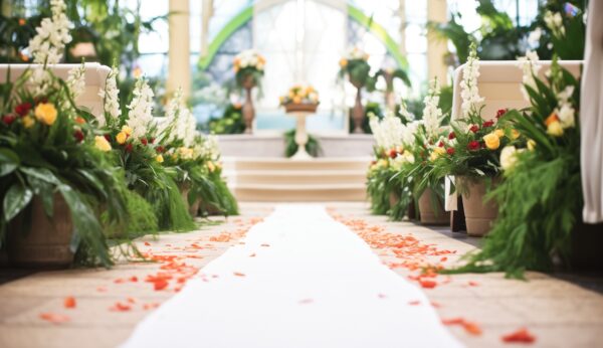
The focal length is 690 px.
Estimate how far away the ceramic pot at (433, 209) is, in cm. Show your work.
Endpoints: (430, 188), (430, 225)
True size ≈ 26.3 cm
Apparent size = 225 - 188 = 37 px
Distance = focal length · true size / apparent size = 690 · 26.3 / 37 = 490.5 cm
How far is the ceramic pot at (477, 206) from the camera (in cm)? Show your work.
Endpoints: (472, 178), (482, 236)
True size ≈ 31.9 cm
Apparent size = √((482 - 472)² + (236 - 178)²) = 59 px
Distance = focal length · true size / apparent size = 690 · 31.9 / 59 = 373.1 cm
